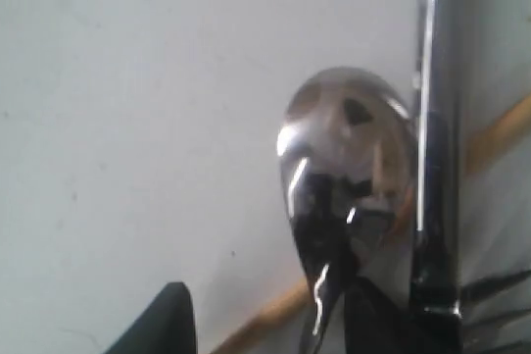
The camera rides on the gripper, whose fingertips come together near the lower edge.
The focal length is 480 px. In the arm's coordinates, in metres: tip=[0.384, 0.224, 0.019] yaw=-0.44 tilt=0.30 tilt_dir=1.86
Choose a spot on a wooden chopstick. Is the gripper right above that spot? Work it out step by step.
Wooden chopstick: pixel (260, 328)
Spot straight below the gripper: (263, 328)
Gap right in the picture ≈ -0.001 m
Gap up in the picture ≈ 0.000 m
Picture right, in the arm's axes = (cos(yaw), sin(yaw)) = (cos(-0.44), sin(-0.44)) = (0.905, -0.426)
Picture up, in the arm's axes = (-sin(yaw), cos(yaw)) = (0.426, 0.905)
Move = gap right × picture right + gap up × picture up = -0.001 × (0.905, -0.426) + 0.000 × (0.426, 0.905) = (-0.001, 0.000) m
Target = tip + move = (0.384, 0.224) + (-0.001, 0.000) = (0.383, 0.224) m
Length of the move = √((-0.001)² + 0.000²) = 0.001 m
Lined up (within 0.02 m)? 0.001 < 0.02, so yes
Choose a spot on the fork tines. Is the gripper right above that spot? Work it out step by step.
Fork tines: pixel (514, 314)
Spot straight below the gripper: (263, 328)
Gap right in the picture ≈ 0.062 m
Gap up in the picture ≈ 0.009 m
Picture right, in the arm's axes = (cos(yaw), sin(yaw)) = (cos(-0.44), sin(-0.44)) = (0.905, -0.426)
Picture up, in the arm's axes = (-sin(yaw), cos(yaw)) = (0.426, 0.905)
Move = gap right × picture right + gap up × picture up = 0.062 × (0.905, -0.426) + 0.009 × (0.426, 0.905) = (0.060, -0.018) m
Target = tip + move = (0.384, 0.224) + (0.060, -0.018) = (0.444, 0.206) m
Length of the move = √(0.060² + (-0.018)²) = 0.063 m
Lined up (within 0.02 m)? 0.063 ≥ 0.02, so no
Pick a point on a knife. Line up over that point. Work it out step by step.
Knife: pixel (436, 147)
Spot straight below the gripper: (263, 328)
Gap right in the picture ≈ 0.040 m
Gap up in the picture ≈ 0.049 m
Picture right, in the arm's axes = (cos(yaw), sin(yaw)) = (cos(-0.44), sin(-0.44)) = (0.905, -0.426)
Picture up, in the arm's axes = (-sin(yaw), cos(yaw)) = (0.426, 0.905)
Move = gap right × picture right + gap up × picture up = 0.040 × (0.905, -0.426) + 0.049 × (0.426, 0.905) = (0.057, 0.027) m
Target = tip + move = (0.384, 0.224) + (0.057, 0.027) = (0.441, 0.251) m
Length of the move = √(0.057² + 0.027²) = 0.063 m
Already lined up (within 0.02 m)? 0.063 ≥ 0.02, so no
